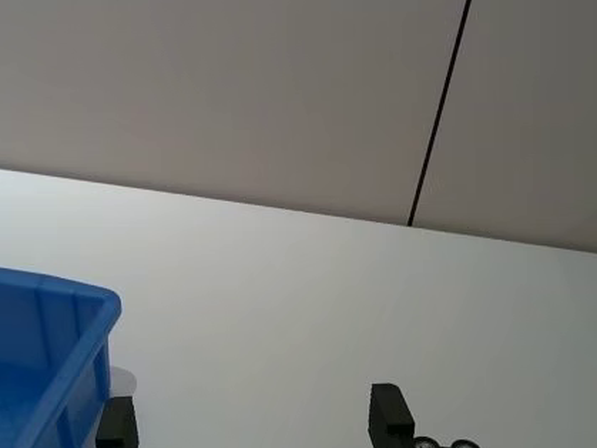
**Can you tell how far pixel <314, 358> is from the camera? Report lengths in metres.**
Roughly 0.396 metres.

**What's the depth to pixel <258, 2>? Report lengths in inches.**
Roughly 19.1 inches from the viewpoint.

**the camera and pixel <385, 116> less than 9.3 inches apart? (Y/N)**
N.

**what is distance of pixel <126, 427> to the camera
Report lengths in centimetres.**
Approximately 15.3 centimetres.

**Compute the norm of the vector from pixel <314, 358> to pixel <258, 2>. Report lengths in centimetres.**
29.9 centimetres or so.

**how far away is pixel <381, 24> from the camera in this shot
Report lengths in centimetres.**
Roughly 48.7 centimetres.

